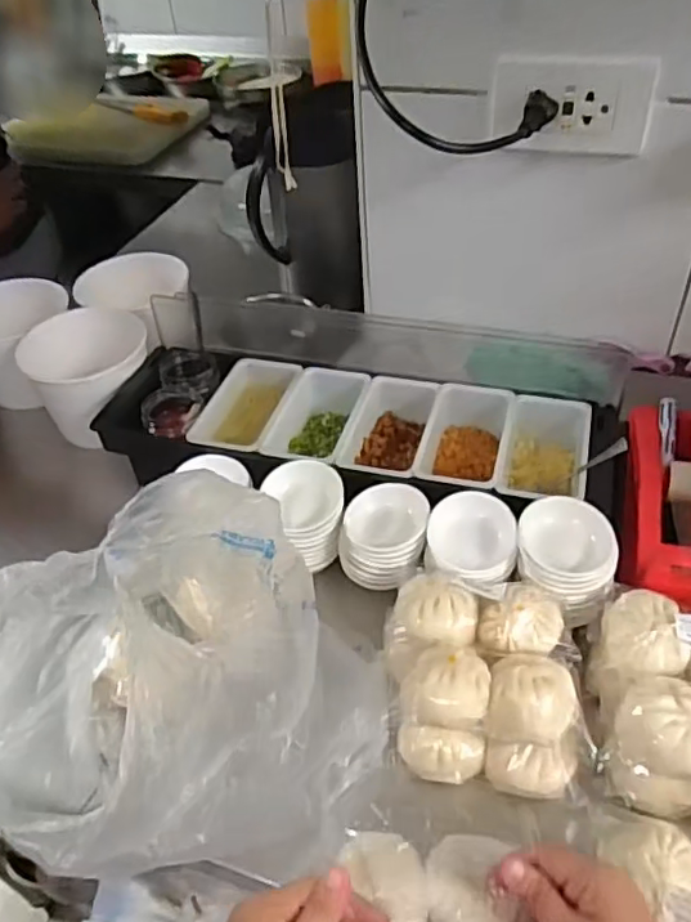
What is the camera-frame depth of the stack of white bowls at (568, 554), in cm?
56.8
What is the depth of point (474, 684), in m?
0.486
